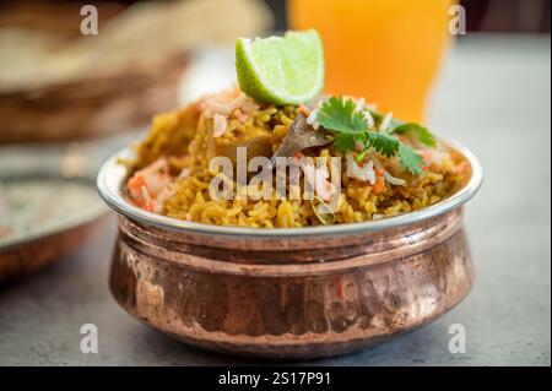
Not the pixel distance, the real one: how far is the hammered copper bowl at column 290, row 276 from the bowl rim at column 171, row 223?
4.6cm

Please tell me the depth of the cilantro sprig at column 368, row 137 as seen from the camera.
42.7cm

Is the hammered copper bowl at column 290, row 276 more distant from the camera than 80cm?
No

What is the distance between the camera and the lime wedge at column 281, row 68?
45.3cm

